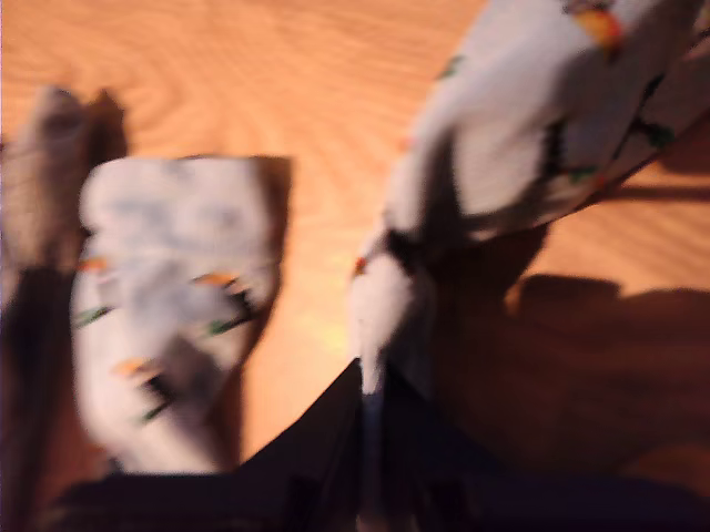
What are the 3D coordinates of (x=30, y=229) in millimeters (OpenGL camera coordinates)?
(-128, 15, -195)

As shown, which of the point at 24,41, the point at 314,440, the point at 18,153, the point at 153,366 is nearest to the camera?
the point at 314,440

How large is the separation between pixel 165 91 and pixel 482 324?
15.1 cm

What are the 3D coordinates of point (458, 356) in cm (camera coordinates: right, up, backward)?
(2.9, -2.7, -15.2)

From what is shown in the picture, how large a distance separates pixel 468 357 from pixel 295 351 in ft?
0.200

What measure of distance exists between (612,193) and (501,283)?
0.038 m

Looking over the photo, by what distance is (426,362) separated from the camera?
14.8 centimetres

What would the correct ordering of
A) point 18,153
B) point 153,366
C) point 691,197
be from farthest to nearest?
1. point 18,153
2. point 153,366
3. point 691,197

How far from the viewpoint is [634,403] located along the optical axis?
5.23 inches

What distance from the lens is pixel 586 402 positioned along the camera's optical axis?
0.452 ft

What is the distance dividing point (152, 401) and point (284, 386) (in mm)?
43

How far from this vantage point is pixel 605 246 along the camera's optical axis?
13.5 centimetres

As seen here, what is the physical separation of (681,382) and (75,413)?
0.765 ft

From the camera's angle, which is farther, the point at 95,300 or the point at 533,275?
the point at 95,300

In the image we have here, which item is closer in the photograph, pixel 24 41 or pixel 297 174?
pixel 297 174

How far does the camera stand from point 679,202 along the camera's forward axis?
0.128 m

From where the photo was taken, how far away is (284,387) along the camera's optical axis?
0.179 m

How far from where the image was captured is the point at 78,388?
225mm

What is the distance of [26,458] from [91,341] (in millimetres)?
100

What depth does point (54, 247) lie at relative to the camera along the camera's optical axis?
0.665 ft

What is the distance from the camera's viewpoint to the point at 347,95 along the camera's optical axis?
16.6 cm

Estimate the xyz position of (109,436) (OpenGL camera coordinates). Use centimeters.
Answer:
(-8.5, -5.6, -16.9)

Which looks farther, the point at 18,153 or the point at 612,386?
the point at 18,153
